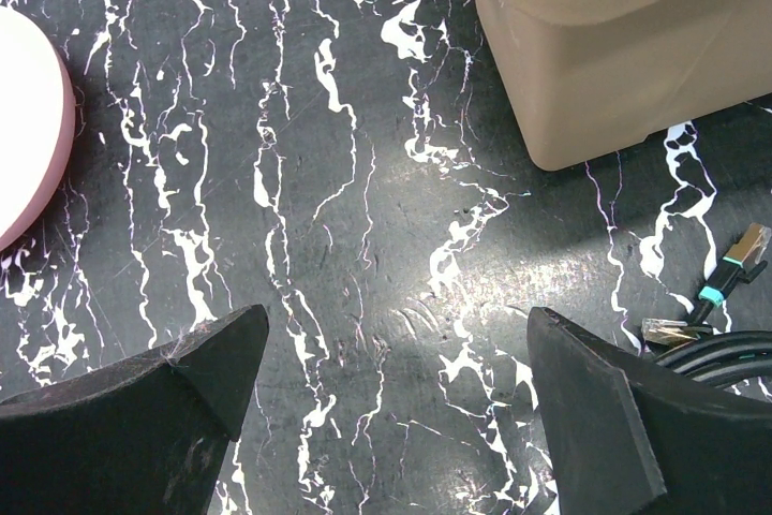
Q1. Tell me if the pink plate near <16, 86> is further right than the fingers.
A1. no

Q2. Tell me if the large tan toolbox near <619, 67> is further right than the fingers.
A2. yes

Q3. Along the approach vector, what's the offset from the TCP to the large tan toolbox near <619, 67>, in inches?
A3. The large tan toolbox near <619, 67> is 2.5 in ahead.

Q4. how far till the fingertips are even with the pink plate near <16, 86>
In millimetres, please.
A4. 231 mm.

